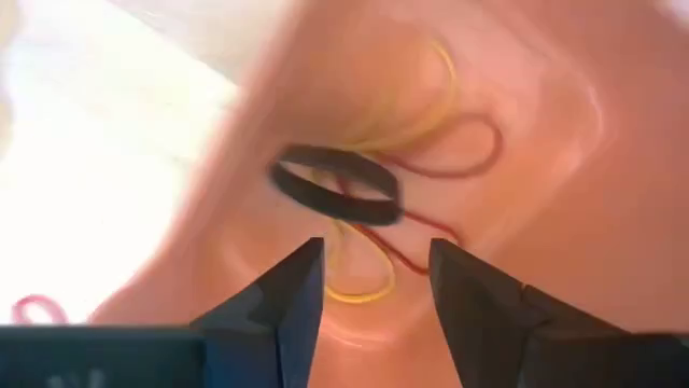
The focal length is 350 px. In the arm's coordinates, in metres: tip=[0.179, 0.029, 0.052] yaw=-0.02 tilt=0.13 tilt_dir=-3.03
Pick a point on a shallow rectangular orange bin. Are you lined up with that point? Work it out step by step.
Shallow rectangular orange bin: at (520, 93)
Spot straight below the gripper: (383, 185)
Error right in the picture ≈ 0.054 m
Error up in the picture ≈ 0.042 m
Picture right, in the arm's axes = (cos(yaw), sin(yaw)) = (cos(-0.02), sin(-0.02)) = (1.000, -0.020)
Picture up, in the arm's axes = (-sin(yaw), cos(yaw)) = (0.020, 1.000)
Move = error right × picture right + error up × picture up = 0.054 × (1.000, -0.020) + 0.042 × (0.020, 1.000) = (0.055, 0.041) m
New position = tip + move = (0.179, 0.029) + (0.055, 0.041) = (0.234, 0.070) m
Length of the move = √(0.055² + 0.041²) = 0.069 m
Lined up (within 0.02 m)? 0.069 ≥ 0.02, so no
